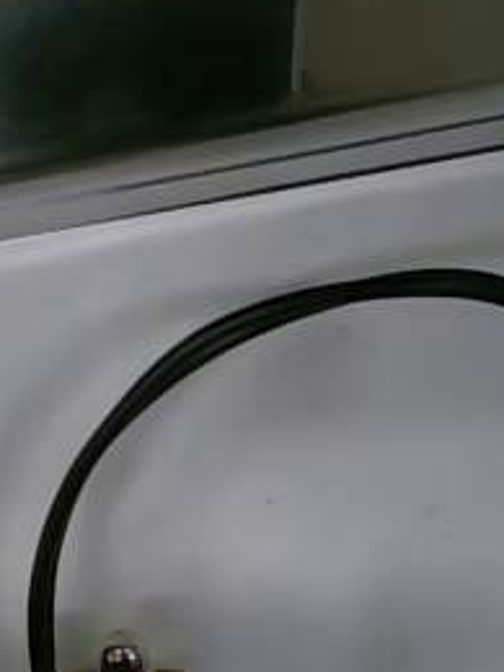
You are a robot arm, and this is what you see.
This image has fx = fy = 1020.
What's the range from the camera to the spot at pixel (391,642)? The distance from the camera to the spot at pixel (391,642) is 4.3 in.
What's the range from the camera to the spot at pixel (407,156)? The distance from the camera to the spot at pixel (407,156) is 3.5 in.
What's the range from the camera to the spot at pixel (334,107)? The distance from the camera to the spot at pixel (334,107) is 2.4 in.
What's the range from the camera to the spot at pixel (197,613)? The distance from the camera to the spot at pixel (197,613) is 4.1 in.
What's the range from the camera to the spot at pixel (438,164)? The distance from the camera to the spot at pixel (438,164) is 3.6 in.
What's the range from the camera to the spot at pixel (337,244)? The distance from the camera to the spot at pixel (337,244) is 3.6 in.
